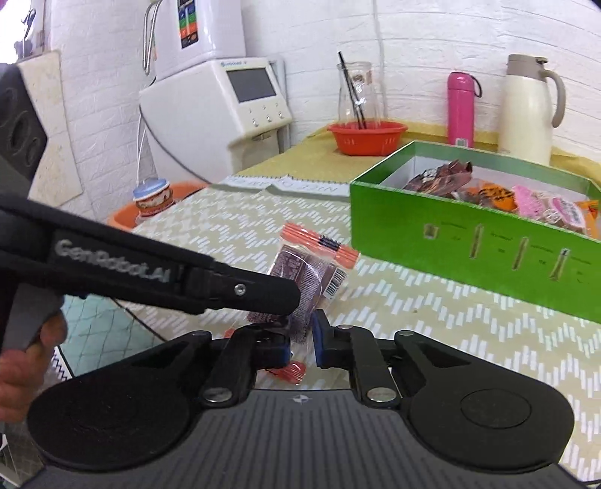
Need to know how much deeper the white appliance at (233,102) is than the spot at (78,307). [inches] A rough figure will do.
15 inches
